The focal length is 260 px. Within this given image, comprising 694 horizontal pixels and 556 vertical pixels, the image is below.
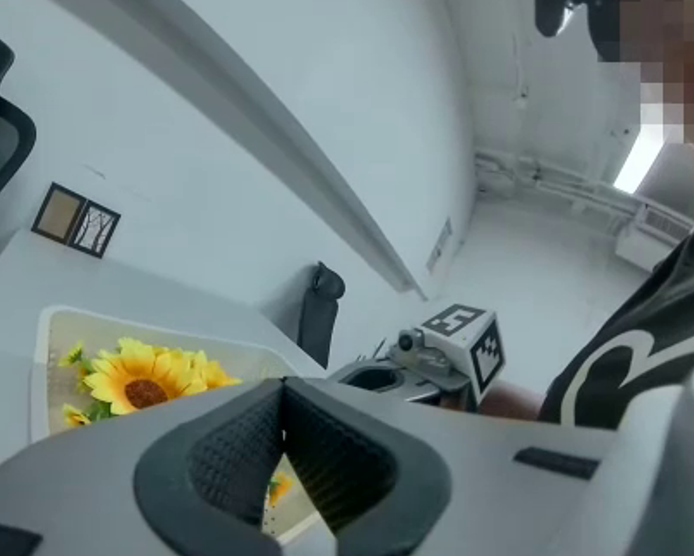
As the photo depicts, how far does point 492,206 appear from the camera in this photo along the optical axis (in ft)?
10.531

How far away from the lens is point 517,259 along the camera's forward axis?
9.634 ft

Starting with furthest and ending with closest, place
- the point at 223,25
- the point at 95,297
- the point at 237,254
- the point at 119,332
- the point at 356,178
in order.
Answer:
the point at 356,178
the point at 237,254
the point at 223,25
the point at 95,297
the point at 119,332

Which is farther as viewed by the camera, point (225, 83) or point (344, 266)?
point (344, 266)

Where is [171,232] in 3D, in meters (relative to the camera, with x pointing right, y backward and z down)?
(-0.578, -0.729, -0.150)

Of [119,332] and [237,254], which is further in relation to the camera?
[237,254]

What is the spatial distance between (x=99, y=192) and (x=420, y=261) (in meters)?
2.284

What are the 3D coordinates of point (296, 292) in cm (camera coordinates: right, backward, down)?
(-27.5, -140.7, 8.2)

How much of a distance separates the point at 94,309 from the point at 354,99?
1.142 m

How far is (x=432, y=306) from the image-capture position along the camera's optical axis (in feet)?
10.460

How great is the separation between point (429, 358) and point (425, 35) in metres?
1.788

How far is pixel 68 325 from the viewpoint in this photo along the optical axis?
152 mm

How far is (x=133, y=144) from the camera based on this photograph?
0.517 metres

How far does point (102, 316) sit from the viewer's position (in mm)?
186

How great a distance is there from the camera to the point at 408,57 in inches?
44.49

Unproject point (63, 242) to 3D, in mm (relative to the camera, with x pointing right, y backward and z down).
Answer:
(-760, -440, -84)

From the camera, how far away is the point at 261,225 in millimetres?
1028

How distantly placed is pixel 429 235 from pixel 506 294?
139.7cm

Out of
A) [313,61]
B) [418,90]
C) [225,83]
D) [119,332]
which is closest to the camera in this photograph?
[119,332]

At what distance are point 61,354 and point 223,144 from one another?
0.818 meters

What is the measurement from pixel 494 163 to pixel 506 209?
2.493ft

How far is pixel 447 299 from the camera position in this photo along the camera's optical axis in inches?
123.65
